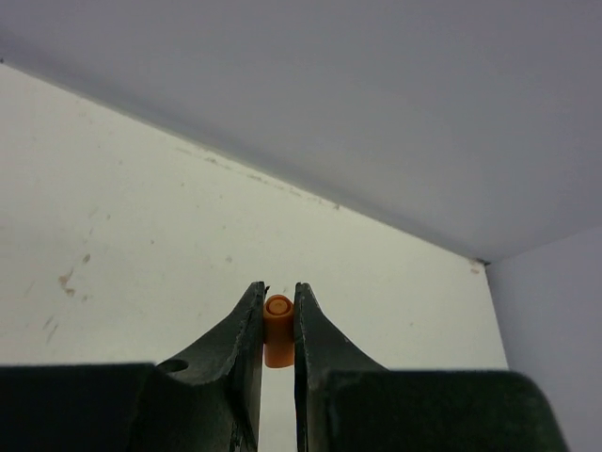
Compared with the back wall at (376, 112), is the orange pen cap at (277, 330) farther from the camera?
No.
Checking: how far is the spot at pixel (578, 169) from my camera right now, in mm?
588mm.
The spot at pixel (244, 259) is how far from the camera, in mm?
494mm.
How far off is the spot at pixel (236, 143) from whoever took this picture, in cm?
54.8cm.
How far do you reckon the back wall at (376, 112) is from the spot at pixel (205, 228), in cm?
27.4cm.
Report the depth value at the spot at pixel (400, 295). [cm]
64.9cm.
